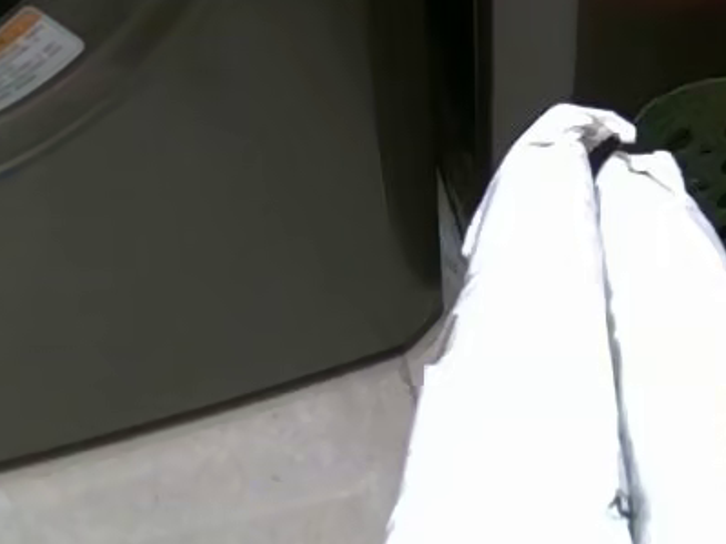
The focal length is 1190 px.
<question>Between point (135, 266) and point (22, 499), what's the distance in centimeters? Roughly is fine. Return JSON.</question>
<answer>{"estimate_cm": 23}</answer>
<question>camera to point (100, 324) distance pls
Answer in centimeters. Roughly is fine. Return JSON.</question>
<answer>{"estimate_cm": 80}</answer>
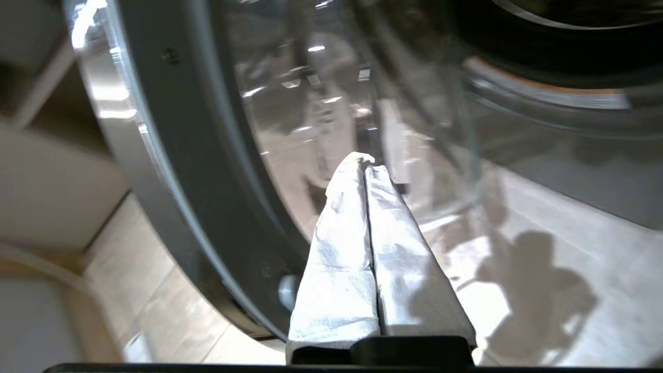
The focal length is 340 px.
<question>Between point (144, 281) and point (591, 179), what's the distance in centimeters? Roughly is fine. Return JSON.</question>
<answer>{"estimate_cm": 158}</answer>
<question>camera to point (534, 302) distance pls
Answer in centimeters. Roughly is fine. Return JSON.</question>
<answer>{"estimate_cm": 71}</answer>
